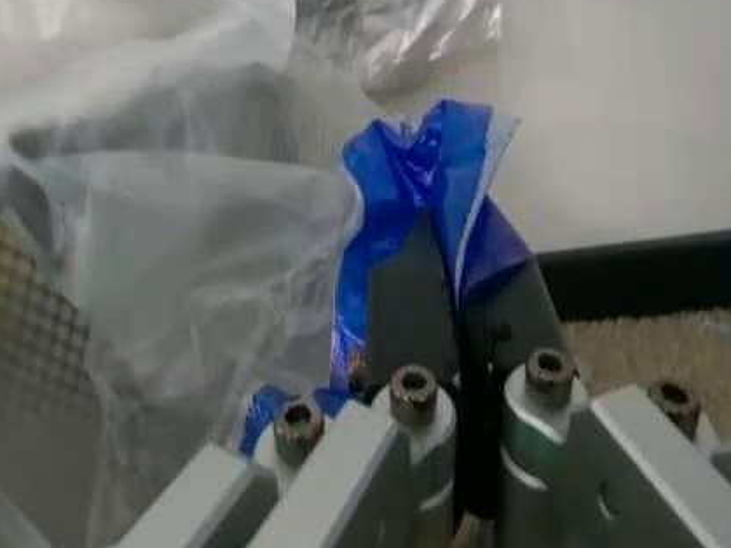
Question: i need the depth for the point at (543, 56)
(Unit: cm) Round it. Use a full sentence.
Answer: From the viewpoint of this photo, the point at (543, 56) is 39 centimetres away.

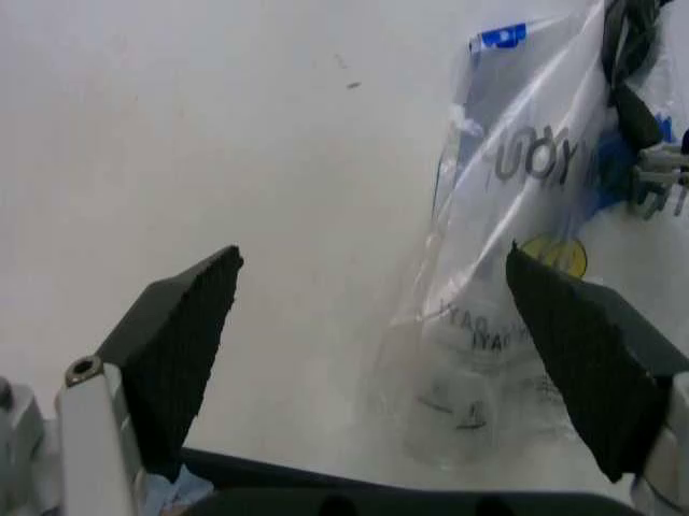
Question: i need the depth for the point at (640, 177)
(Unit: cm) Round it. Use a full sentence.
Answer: From the viewpoint of this photo, the point at (640, 177) is 34 centimetres away.

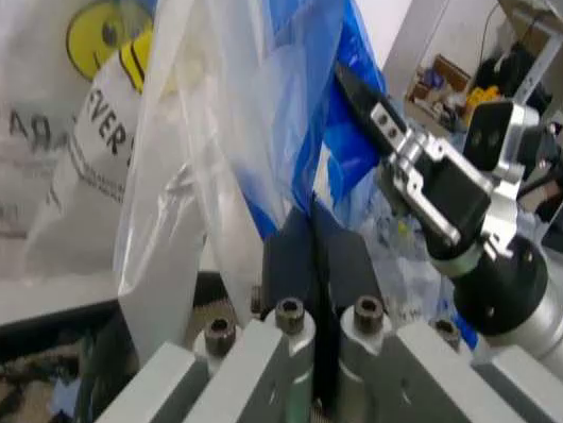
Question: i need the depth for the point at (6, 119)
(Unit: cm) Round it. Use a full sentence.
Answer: From the viewpoint of this photo, the point at (6, 119) is 25 centimetres away.

